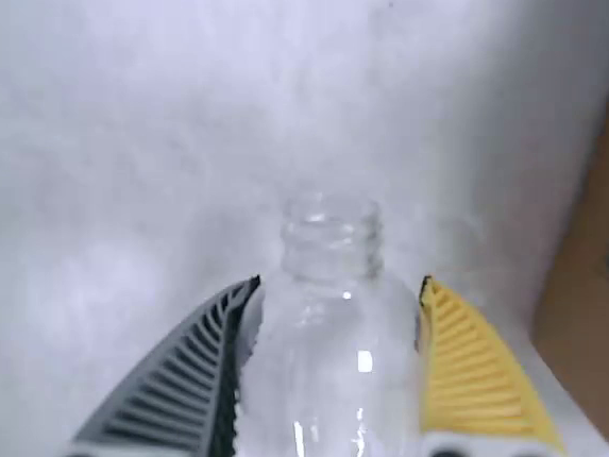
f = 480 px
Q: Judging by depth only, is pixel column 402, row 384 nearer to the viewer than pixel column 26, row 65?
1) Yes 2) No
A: 1
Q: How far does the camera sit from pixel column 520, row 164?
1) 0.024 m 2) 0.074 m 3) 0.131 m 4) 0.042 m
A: 3
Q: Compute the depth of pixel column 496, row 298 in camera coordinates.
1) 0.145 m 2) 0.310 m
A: 1
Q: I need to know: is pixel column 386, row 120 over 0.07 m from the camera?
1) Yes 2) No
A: 1
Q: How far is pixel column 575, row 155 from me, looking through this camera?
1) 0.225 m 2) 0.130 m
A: 2
